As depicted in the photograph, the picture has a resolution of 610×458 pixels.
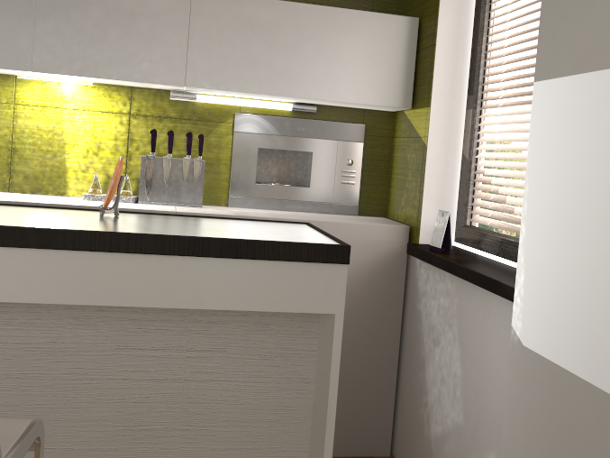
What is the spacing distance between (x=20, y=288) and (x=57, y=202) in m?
1.44

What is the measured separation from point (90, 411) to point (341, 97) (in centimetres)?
191

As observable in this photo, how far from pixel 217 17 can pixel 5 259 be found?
1825mm

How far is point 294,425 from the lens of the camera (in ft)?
8.13

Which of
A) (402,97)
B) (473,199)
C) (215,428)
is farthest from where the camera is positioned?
(402,97)

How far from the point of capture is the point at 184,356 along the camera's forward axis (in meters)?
2.40

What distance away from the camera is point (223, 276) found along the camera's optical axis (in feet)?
7.17

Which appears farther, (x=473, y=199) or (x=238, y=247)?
(x=473, y=199)

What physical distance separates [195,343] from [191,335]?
24 millimetres

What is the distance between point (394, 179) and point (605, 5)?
2.15 metres

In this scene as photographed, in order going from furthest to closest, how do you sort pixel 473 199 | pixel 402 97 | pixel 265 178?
pixel 265 178 > pixel 402 97 > pixel 473 199

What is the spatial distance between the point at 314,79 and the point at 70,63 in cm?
107

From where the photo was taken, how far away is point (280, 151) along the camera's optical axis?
3.99 metres

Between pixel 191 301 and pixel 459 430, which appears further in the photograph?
pixel 459 430

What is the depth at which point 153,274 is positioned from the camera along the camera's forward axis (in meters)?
2.15

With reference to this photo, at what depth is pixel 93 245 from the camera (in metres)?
2.11

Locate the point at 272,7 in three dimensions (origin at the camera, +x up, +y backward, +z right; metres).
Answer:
(1.00, -3.59, -0.15)

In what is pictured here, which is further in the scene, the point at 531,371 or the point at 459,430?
the point at 459,430

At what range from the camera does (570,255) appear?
2034mm

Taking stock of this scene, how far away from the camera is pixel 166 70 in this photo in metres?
3.54

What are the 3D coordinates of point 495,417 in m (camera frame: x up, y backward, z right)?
(-0.64, -2.70, 0.64)

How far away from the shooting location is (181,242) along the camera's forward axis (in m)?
2.15

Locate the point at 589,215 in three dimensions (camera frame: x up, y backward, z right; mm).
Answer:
(32, -1952, 707)
